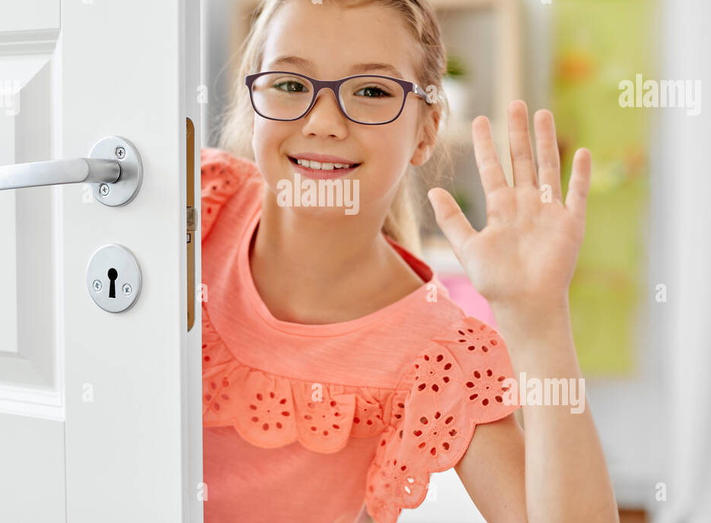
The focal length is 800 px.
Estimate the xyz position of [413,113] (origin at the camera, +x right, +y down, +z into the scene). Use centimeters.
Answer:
(7, -17, 93)

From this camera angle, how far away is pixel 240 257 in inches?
38.0

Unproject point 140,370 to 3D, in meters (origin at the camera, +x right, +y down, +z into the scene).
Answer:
(-0.17, 0.09, 0.62)

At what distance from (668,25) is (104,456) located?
1.88 metres

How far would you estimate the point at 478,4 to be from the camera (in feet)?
6.88

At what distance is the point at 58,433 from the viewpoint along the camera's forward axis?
2.18ft

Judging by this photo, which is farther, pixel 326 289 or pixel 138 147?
pixel 326 289

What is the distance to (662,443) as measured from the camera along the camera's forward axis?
2110 mm

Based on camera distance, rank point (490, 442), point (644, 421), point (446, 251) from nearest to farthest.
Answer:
point (490, 442)
point (446, 251)
point (644, 421)

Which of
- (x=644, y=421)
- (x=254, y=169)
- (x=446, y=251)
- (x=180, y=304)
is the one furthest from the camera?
(x=644, y=421)

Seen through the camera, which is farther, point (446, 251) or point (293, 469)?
point (446, 251)

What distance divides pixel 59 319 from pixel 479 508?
480 mm

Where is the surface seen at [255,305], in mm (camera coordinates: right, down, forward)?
(-118, 52, 939)

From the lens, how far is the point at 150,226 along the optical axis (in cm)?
61

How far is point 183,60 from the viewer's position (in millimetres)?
599

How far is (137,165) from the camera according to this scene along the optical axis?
608mm

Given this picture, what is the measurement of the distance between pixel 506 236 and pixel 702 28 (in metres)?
1.45

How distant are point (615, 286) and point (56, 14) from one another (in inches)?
73.1

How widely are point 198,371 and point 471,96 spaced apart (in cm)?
165

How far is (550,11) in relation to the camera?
218 cm

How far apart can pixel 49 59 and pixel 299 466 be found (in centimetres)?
54

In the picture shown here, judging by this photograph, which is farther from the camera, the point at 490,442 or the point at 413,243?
the point at 413,243

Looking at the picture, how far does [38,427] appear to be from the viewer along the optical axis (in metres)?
0.67
